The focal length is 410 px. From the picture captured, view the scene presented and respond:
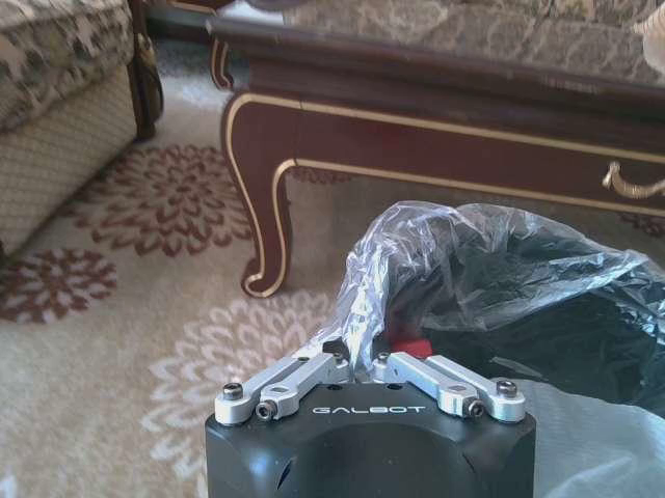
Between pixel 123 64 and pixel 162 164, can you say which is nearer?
pixel 123 64

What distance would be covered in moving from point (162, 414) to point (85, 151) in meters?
0.685

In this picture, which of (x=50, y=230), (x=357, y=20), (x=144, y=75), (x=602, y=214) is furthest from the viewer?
(x=602, y=214)

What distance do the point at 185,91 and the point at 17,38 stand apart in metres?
1.116

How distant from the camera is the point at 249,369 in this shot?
0.689m

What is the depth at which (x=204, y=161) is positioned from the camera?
1243mm

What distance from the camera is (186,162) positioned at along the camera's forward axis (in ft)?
4.007

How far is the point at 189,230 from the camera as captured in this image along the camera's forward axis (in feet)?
3.171

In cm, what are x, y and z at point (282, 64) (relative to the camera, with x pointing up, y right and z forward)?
(25.7, -7.0, 55.2)

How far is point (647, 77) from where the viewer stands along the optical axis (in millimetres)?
566

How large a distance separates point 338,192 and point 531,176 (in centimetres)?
63.9

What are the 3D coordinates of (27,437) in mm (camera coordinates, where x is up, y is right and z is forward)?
(-251, -419, 556)

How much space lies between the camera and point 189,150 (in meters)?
1.283

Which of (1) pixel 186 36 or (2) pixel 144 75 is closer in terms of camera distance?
(2) pixel 144 75

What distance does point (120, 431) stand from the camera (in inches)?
22.81

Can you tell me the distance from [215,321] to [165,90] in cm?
129.4

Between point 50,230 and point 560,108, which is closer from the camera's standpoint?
point 560,108

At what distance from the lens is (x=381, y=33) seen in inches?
22.00

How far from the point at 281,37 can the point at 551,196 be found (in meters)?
0.483

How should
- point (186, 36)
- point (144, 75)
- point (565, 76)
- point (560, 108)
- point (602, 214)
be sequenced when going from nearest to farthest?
1. point (565, 76)
2. point (560, 108)
3. point (144, 75)
4. point (602, 214)
5. point (186, 36)

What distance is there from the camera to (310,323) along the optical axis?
31.12 inches

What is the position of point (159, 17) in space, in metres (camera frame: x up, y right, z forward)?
(1.272, -0.932, 2.170)

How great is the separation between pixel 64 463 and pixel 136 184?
2.442 feet
